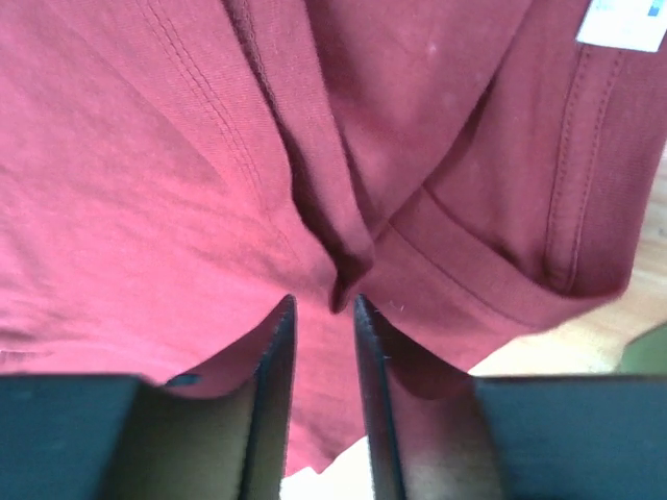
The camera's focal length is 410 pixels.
[request] Side of the red cloth at [212, 158] with respect to the end effector: left or right? Use a full sentence.
[reply] In this image, the red cloth at [212, 158] sits on the gripper's left.
[request] The label at [633, 25] sideways from the fingers: how far in centimeters? A rough figure will do. Use a full sentence.
[reply] The lateral move that lines the hand up with the label at [633, 25] is 8 cm right.
[request] How far ahead of the fingertips is the label at [633, 25], measured along the gripper's pointing direction in centimeters? A rough figure will do. Use a full sentence.
[reply] In the gripper's forward direction, the gap from the tips to the label at [633, 25] measures 3 cm.
[request] If we only count the gripper's forward direction, how far is the red cloth at [212, 158] from the fingertips in centimeters? A rough figure will do. Use a full sentence.
[reply] The fingertips would draw even with the red cloth at [212, 158] after a forward move of 3 cm.
